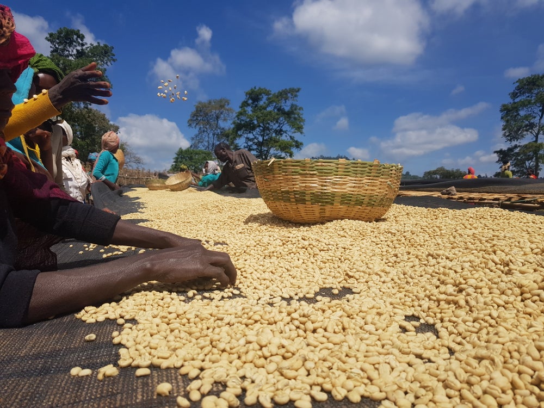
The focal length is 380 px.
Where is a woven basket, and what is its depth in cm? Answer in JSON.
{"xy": [327, 188], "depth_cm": 105.2}
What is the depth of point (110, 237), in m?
0.729
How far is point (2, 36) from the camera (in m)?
0.549
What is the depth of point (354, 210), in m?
1.079
